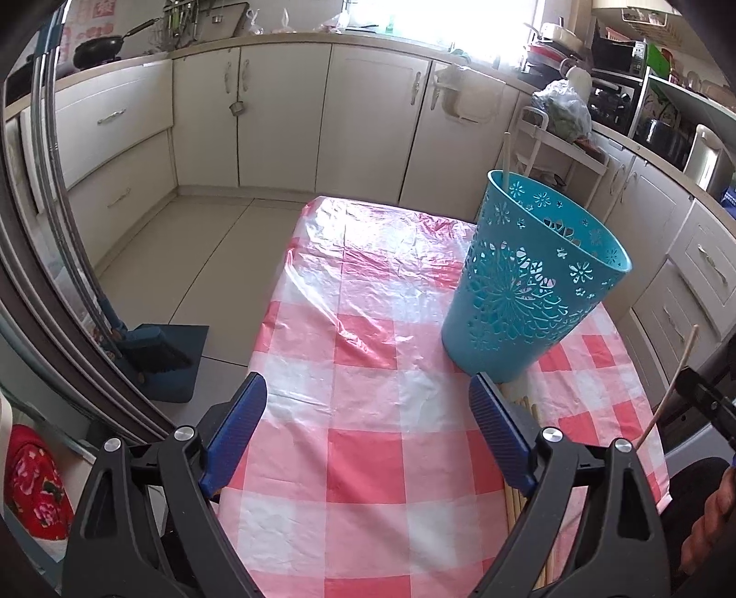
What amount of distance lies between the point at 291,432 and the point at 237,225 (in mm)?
1160

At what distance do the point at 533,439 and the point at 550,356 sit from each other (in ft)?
0.964

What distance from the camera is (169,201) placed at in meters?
1.190

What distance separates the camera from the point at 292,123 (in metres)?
1.014

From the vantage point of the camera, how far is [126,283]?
812mm

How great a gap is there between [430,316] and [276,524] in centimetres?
25.6

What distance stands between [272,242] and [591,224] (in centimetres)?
108.3

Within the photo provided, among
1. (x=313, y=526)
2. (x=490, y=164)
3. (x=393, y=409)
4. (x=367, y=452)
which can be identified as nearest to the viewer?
(x=313, y=526)

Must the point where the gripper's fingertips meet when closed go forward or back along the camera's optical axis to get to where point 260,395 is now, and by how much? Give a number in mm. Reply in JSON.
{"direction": "back", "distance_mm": 25}

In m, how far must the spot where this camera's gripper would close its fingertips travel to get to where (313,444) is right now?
0.107

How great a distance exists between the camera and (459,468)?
7.69 inches

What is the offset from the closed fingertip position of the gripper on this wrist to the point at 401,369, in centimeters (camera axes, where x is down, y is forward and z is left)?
(3.1, 12.7, -3.4)

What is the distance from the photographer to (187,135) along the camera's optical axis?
3.319 ft

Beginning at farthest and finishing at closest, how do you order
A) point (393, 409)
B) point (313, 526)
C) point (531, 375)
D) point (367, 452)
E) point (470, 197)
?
point (470, 197) > point (531, 375) > point (393, 409) > point (367, 452) > point (313, 526)

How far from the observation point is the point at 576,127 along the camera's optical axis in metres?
0.674

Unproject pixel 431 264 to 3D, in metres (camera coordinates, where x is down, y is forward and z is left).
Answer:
(-0.047, 0.378, -0.090)

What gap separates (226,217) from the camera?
1.169 m

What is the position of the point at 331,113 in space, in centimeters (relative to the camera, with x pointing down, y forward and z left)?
(-76.0, 98.2, 13.8)

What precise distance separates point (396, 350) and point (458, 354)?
0.062m

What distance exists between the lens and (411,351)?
0.898 ft

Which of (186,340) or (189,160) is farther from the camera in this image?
(189,160)

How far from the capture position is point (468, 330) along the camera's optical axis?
9.47 inches

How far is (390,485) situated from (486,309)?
15.9 cm

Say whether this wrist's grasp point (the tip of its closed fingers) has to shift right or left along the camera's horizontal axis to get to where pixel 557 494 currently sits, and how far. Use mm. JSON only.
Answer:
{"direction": "right", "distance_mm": 46}

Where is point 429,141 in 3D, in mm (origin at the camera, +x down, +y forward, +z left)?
(-659, 1042, -269)

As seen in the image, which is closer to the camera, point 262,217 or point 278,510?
point 278,510
